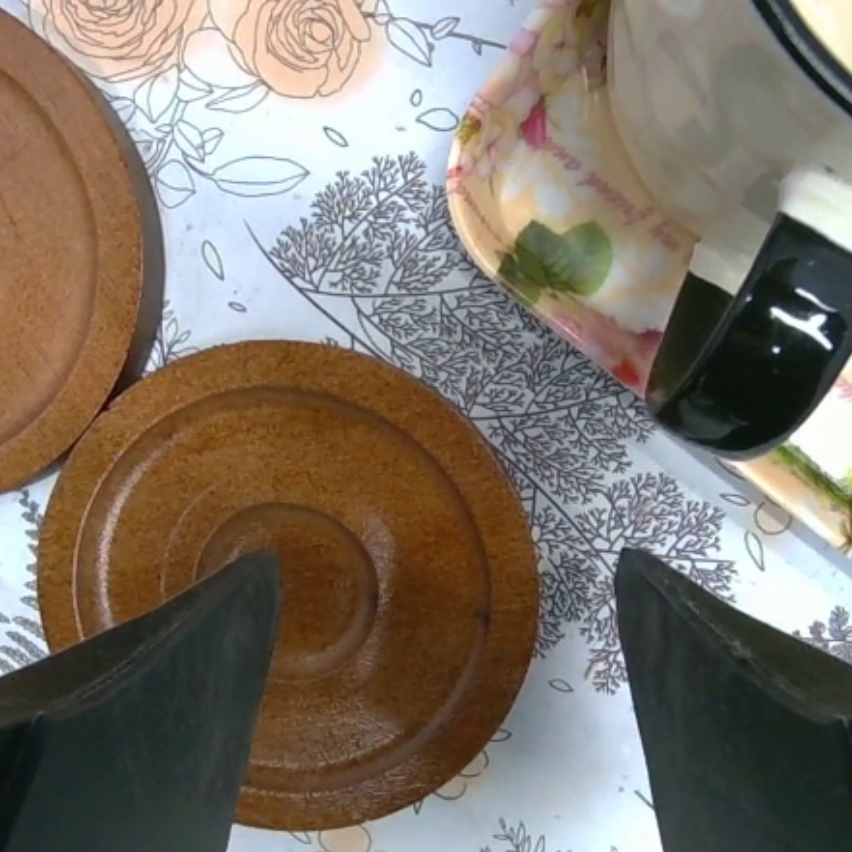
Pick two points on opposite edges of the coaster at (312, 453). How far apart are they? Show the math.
Physical span ≈ 10.7 cm
Edge pixels: (118, 401), (483, 743)
Span in pixels = √((483 - 118)² + (743 - 401)²) = 500 px
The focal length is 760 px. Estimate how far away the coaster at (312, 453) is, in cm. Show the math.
Distance = focal length · physical span / span in pixels = 760 · 10.7 / 500 = 16.3 cm
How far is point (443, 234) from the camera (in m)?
0.16
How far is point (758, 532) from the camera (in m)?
0.17
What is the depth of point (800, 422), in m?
0.09
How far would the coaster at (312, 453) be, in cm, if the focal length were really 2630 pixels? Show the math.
Distance = focal length · physical span / span in pixels = 2630 · 10.7 / 500 = 56.3 cm
